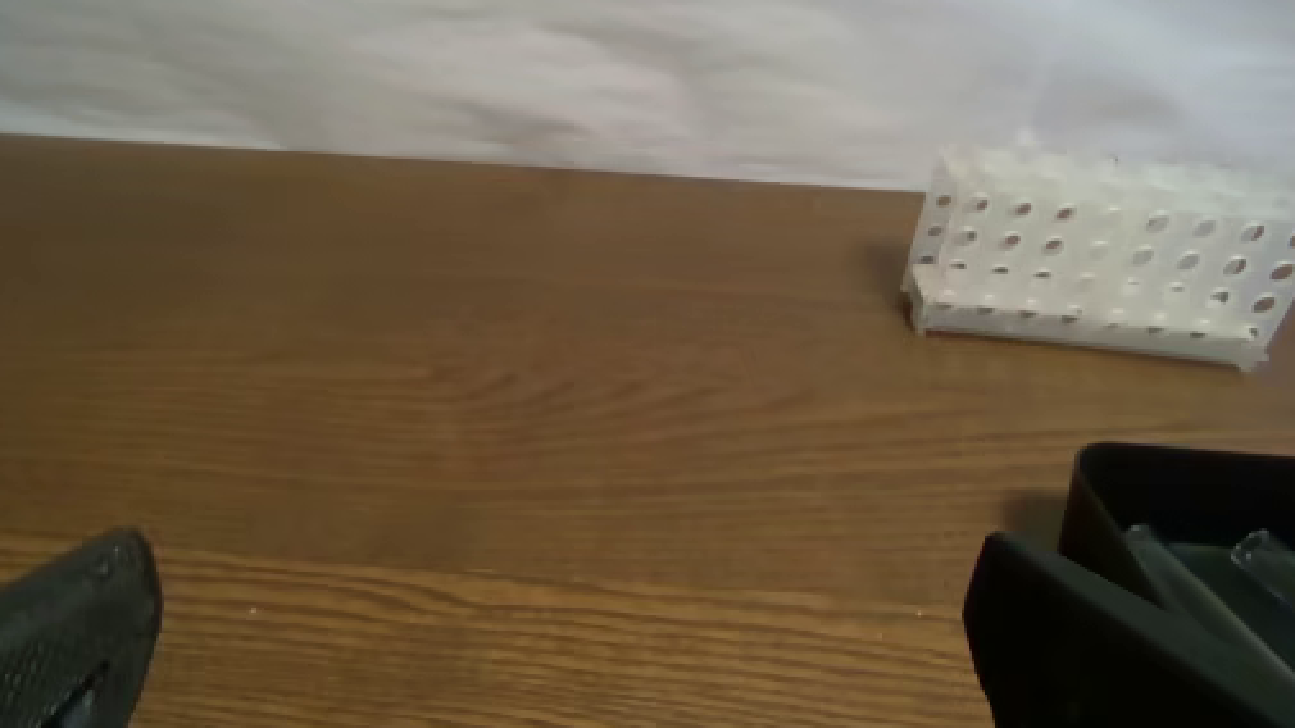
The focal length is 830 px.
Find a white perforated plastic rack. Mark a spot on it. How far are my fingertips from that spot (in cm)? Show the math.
Where the fingertips would meet: at (558, 584), depth ≈ 9.6 cm
White perforated plastic rack: at (1147, 260), depth ≈ 43.8 cm
Ahead = object depth - fingertip depth = 43.8 - 9.6 = 34.2 cm
Right of the fingertips ≈ 31.4 cm
Down from the fingertips ≈ -4.4 cm
Straight-line distance = √(ahead² + right² + down²) = √(34.2² + 31.4² + (-4.4)²) = 46.6 cm
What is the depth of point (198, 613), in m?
0.29
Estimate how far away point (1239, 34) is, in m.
0.55
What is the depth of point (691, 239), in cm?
55.0
